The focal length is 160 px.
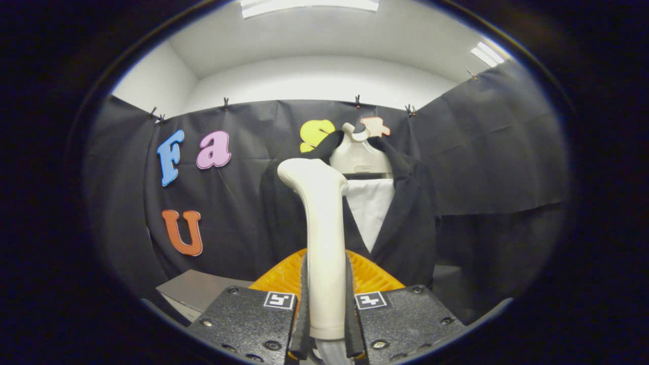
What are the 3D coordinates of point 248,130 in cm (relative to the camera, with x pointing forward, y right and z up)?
(70.1, -40.1, 31.0)

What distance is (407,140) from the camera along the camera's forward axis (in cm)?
96.4

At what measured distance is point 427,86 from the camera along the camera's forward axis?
97.5 cm

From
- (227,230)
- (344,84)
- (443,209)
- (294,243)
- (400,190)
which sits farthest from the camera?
(344,84)

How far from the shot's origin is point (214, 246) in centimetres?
58.7

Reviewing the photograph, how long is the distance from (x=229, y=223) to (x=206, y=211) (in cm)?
14.6

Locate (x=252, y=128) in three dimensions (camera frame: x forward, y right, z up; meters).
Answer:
(0.708, -0.384, 0.323)

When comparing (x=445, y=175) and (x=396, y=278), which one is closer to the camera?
(x=396, y=278)

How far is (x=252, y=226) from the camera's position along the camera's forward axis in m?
0.65

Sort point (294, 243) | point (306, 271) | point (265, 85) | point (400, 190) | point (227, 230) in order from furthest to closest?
point (265, 85)
point (227, 230)
point (400, 190)
point (294, 243)
point (306, 271)

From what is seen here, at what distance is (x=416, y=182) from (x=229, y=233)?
76.3cm

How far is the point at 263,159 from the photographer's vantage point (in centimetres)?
70.4

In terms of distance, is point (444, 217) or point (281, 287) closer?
point (281, 287)

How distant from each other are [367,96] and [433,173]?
28.26 inches

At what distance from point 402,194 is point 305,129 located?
0.64 meters

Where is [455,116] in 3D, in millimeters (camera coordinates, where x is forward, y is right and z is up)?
(585, 664, 410)

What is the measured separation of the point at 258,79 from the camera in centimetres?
79.4

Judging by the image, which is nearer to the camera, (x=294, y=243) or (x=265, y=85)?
(x=294, y=243)

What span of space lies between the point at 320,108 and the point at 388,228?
0.82 m

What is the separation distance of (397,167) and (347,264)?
0.29 metres

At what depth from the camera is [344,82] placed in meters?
0.91

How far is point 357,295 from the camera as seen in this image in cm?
6.4

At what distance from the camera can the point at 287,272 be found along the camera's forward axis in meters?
0.10
